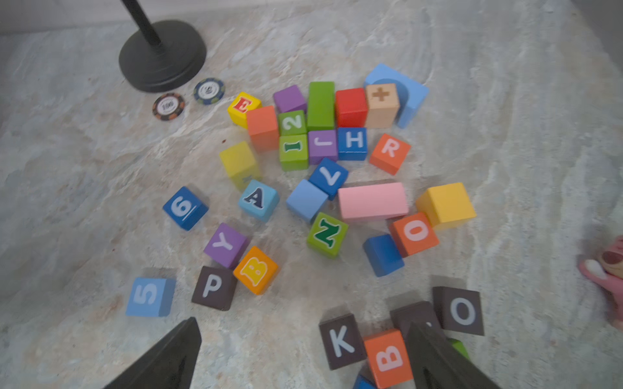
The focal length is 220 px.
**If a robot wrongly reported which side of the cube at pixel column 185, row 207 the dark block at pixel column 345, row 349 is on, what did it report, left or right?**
left

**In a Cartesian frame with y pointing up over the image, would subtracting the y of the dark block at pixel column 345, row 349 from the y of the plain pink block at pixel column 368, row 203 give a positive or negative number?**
positive

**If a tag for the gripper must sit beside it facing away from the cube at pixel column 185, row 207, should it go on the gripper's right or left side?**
right

